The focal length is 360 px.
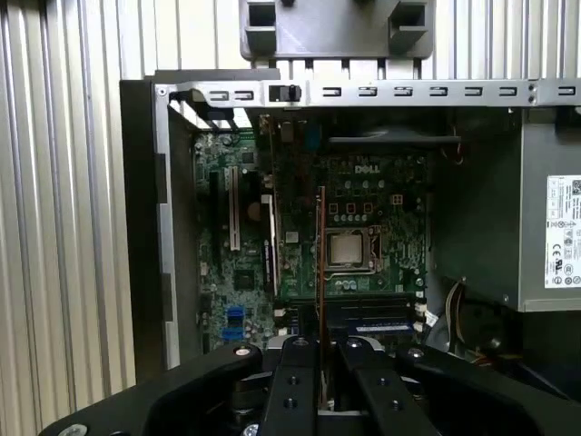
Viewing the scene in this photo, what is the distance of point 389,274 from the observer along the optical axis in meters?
0.391

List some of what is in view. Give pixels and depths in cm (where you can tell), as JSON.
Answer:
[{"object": "silver square processor", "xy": [349, 249], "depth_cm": 38.3}, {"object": "stick", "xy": [321, 264]}]

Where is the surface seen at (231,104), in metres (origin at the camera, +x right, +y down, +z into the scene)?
(-0.036, -0.071, 0.218)

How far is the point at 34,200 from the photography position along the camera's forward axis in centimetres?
38.8

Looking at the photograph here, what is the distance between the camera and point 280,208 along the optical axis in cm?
38.3

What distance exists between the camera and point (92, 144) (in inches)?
15.16

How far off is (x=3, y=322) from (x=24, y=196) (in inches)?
5.66

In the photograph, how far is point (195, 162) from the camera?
0.377 metres

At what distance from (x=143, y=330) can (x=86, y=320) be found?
0.719 feet

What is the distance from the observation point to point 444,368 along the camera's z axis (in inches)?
4.07

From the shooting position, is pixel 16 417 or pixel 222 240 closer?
pixel 222 240

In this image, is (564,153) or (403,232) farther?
(403,232)

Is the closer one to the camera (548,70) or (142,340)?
(142,340)

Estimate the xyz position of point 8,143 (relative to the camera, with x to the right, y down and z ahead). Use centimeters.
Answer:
(-30.5, -8.4, 38.3)

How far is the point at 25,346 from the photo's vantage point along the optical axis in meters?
0.400

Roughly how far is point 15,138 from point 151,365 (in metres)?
0.314

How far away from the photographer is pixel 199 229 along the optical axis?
1.253 ft

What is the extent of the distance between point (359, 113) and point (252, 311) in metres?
0.242
